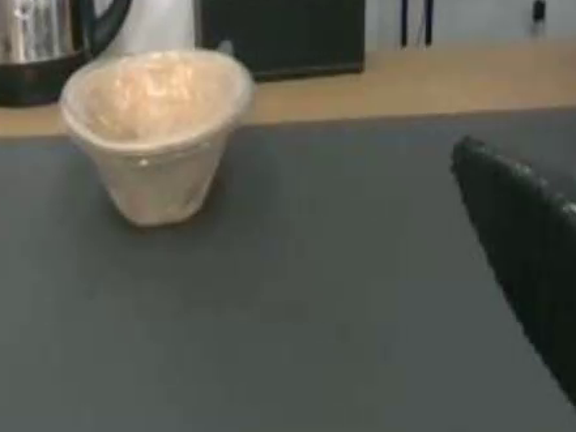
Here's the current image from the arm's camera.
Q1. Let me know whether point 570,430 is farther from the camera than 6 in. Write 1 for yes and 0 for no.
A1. 1

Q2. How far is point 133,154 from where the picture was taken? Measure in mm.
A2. 392 mm

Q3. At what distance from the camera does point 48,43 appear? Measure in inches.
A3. 27.4 in

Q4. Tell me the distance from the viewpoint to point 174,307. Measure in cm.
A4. 36.9 cm

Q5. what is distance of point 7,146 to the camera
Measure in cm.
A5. 58.9 cm

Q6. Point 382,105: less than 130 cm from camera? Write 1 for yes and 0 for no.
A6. 1

